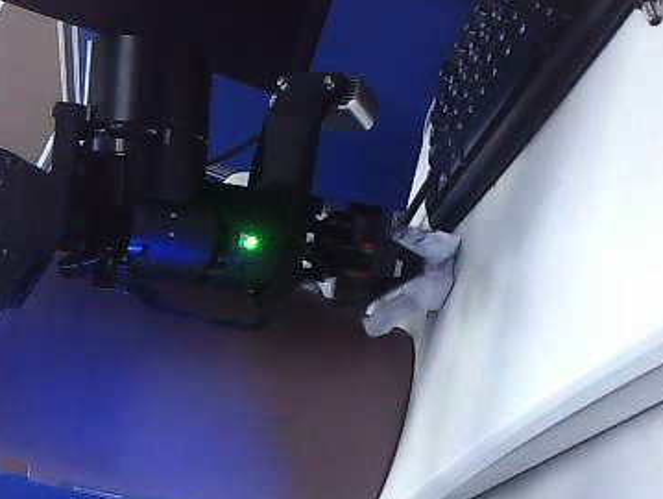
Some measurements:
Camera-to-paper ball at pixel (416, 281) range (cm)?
52 cm
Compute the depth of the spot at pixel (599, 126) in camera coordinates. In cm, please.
39 cm
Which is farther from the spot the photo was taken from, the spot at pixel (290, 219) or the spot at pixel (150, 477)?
the spot at pixel (150, 477)
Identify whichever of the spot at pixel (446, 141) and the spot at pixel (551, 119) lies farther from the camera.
the spot at pixel (446, 141)
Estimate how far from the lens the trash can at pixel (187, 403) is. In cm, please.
51 cm
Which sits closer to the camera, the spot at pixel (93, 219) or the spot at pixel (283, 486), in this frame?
the spot at pixel (93, 219)
